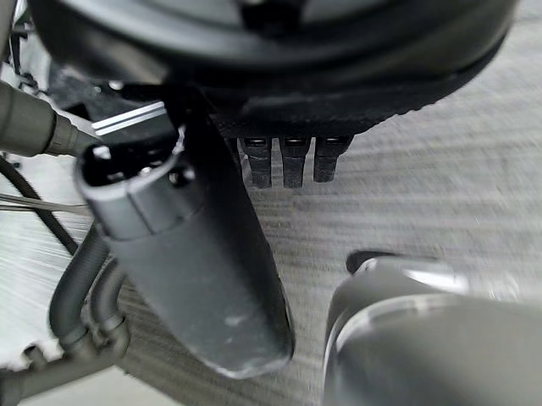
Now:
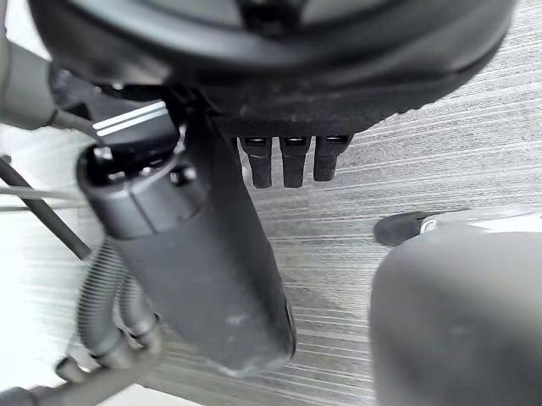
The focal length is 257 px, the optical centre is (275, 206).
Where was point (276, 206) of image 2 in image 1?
[261, 224]
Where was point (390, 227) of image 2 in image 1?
[361, 260]
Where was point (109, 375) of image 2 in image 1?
[76, 362]
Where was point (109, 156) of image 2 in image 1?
on the gripper
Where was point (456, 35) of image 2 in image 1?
on the gripper
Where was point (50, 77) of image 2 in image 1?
on the gripper
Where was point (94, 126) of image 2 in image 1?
on the gripper
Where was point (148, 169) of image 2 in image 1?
on the gripper
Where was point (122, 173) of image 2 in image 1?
on the gripper
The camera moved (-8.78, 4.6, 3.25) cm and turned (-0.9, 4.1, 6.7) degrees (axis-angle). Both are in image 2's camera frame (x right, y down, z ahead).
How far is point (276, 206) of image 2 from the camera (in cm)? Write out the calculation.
Match in image 1: (261, 224)
Lens distortion: small
Without the rotation = (261, 224) rotated by (0.9, -4.1, -6.7) degrees = (244, 223)
Parallax in x = 244 − 276 = -32 px
Pixels from centre = 244 − 275 = -31 px
Depth = (focal length × move right − pixels from centre × move ahead) / parallax = (257 × (-8.78) − (-31) × 3.25) / (-32) = (-2256.46 − (-100.75)) / (-32) = -2155.71 / (-32) = 67.4 cm
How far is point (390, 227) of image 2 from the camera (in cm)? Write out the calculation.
Match in image 1: (361, 260)
Lens distortion: small
Without the rotation = (361, 260) rotated by (0.9, -4.1, -6.7) degrees = (346, 246)
Parallax in x = 346 − 390 = -44 px
Pixels from centre = 346 − 275 = 71 px
Depth = (focal length × move right − pixels from centre × move ahead) / parallax = (257 × (-8.78) − 71 × 3.25) / (-44) = (-2256.46 − 230.75) / (-44) = -2487.21 / (-44) = 56.5 cm
